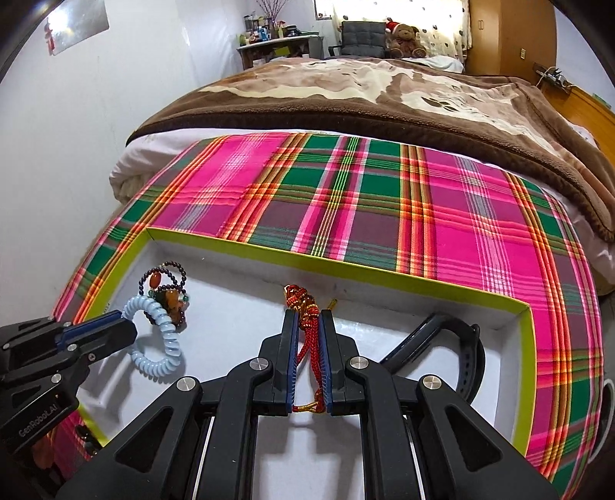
For this image, determine the depth of the spot at pixel (315, 211). I need it in millimetres.
Answer: 193 millimeters, roughly.
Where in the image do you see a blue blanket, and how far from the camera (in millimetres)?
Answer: I can't find the blue blanket in this picture.
Which is the more distant of the spot at pixel (280, 214) and the brown blanket at (384, 100)?
Answer: It's the brown blanket at (384, 100).
Depth of the spot at pixel (344, 190) minus depth of the spot at pixel (215, 245), in millimetres?
Answer: My estimate is 62 millimeters.
